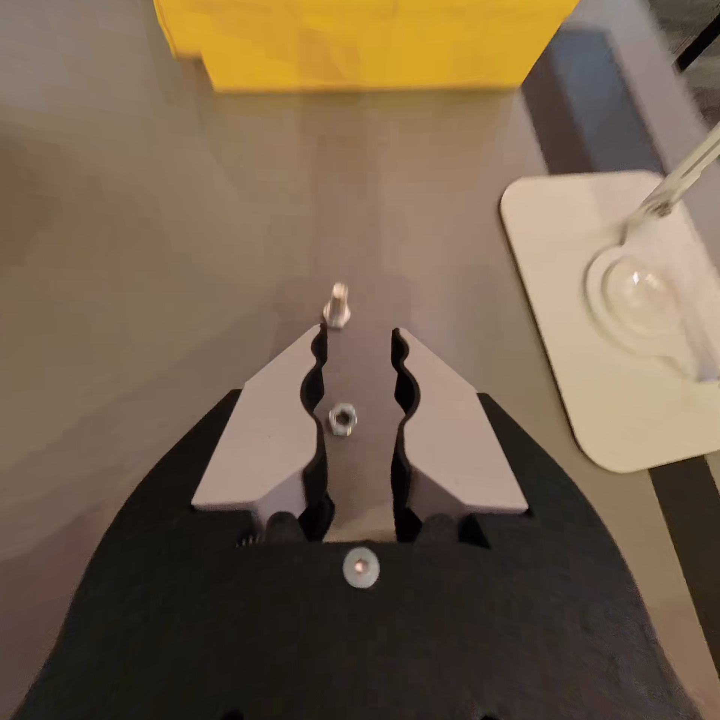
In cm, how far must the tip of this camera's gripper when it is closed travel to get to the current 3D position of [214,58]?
23.1

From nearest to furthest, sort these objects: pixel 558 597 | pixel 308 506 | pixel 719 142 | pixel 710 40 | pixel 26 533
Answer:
pixel 558 597, pixel 308 506, pixel 26 533, pixel 719 142, pixel 710 40

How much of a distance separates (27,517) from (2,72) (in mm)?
307

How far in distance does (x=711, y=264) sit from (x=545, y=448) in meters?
0.227

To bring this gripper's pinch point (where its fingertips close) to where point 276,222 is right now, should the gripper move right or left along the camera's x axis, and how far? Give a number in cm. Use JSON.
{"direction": "left", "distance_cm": 6.0}

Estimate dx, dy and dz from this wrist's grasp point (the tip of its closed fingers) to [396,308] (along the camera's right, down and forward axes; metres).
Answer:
(0.025, -0.021, 0.058)

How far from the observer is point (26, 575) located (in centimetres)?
15.0

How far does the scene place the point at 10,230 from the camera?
19.2 centimetres

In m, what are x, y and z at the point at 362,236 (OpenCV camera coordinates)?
(0.002, -0.090, 0.221)

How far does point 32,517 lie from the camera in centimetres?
15.7

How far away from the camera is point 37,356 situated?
0.176 m

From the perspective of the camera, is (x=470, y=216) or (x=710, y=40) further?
(x=710, y=40)

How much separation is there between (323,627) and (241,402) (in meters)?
0.060

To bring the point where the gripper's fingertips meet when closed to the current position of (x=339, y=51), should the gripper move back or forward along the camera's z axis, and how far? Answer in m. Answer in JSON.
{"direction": "forward", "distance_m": 0.069}

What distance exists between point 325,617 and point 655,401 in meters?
0.270

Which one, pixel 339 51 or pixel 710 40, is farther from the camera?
pixel 710 40

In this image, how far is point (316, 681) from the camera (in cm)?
3.9

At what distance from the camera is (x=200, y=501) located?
6.3 cm

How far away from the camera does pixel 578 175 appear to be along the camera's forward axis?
259 mm

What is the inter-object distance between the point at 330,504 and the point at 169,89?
323 millimetres

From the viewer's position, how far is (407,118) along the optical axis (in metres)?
0.252

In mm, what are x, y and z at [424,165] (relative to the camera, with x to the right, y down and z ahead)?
(52, -156, 243)

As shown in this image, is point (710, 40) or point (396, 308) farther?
point (710, 40)

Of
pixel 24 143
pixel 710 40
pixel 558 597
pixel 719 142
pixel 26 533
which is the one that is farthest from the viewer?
pixel 710 40

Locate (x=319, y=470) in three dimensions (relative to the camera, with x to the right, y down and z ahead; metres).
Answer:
(-0.010, 0.027, 0.073)

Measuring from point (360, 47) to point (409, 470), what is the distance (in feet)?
0.971

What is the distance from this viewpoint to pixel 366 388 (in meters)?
0.194
